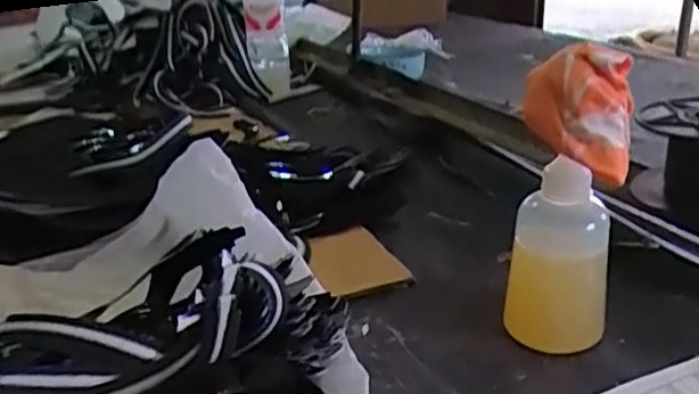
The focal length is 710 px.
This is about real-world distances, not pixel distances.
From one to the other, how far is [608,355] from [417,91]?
571 mm

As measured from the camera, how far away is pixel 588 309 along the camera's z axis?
0.45 m

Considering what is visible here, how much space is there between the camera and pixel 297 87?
1.12 meters

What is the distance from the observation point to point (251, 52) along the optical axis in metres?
1.03

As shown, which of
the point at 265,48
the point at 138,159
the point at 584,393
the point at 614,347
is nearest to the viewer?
the point at 584,393

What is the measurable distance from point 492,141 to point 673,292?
0.28 m

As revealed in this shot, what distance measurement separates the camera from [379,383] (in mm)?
421

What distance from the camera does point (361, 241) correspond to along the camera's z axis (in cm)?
60.2

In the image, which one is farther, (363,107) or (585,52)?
(363,107)

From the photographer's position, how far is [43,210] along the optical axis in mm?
614

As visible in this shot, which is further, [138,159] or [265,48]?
[265,48]

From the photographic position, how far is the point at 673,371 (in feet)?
1.41

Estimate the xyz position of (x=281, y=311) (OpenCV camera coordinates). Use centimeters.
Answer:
(-3.9, 6.6, 40.6)

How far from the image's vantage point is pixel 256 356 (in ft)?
1.29

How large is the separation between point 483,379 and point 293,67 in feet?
2.45

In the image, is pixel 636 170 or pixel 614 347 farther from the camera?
pixel 636 170

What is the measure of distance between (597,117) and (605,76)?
2.3 cm

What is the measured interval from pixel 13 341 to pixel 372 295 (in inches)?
9.63

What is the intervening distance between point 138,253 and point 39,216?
0.329 feet

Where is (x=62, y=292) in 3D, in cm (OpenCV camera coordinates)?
(-22.2, 7.3, 54.5)

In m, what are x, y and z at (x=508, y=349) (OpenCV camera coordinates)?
(0.104, 0.099, 0.462)

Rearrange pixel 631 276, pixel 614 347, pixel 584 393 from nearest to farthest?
1. pixel 584 393
2. pixel 614 347
3. pixel 631 276

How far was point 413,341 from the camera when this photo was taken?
47.2cm
